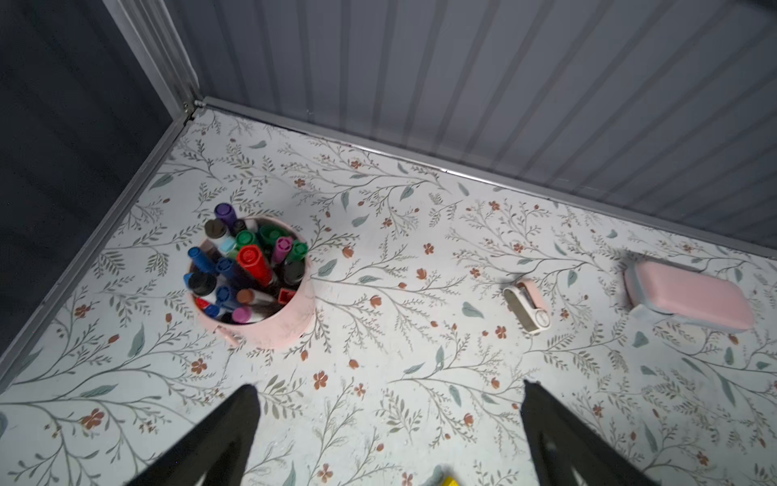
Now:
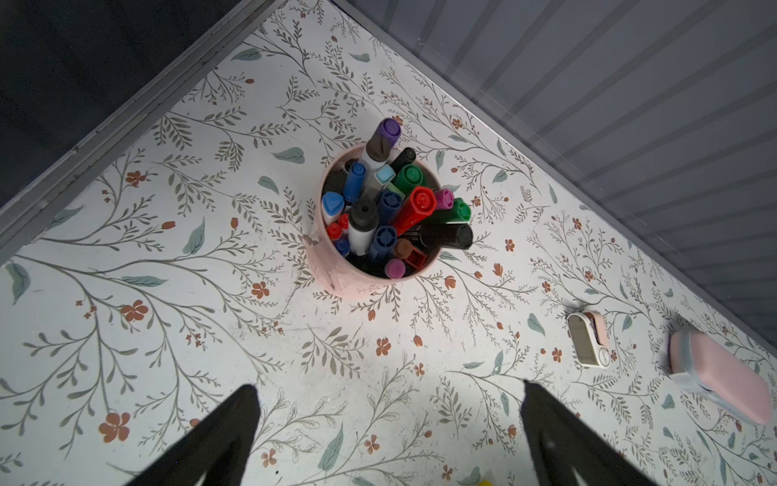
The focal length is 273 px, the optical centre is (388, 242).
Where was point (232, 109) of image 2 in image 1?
[154, 228]
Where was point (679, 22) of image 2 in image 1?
[477, 28]
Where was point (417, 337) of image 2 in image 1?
[352, 360]
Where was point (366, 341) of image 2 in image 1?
[303, 379]
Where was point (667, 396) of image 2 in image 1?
[637, 334]
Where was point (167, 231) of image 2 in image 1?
[113, 344]
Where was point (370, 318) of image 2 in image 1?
[304, 358]
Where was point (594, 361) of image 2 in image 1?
[534, 326]
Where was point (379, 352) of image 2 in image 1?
[317, 386]
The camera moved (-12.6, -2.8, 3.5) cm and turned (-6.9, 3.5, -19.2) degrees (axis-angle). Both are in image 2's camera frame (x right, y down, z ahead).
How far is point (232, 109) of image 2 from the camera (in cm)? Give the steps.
In image 1: (154, 228)
Lens distortion: small, but non-square pixels can throw off triangulation
Depth ≈ 28.2 cm
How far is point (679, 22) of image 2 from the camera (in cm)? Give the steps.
In image 1: (477, 28)
Lens distortion: small, but non-square pixels can throw off triangulation
Depth ≈ 27.7 cm
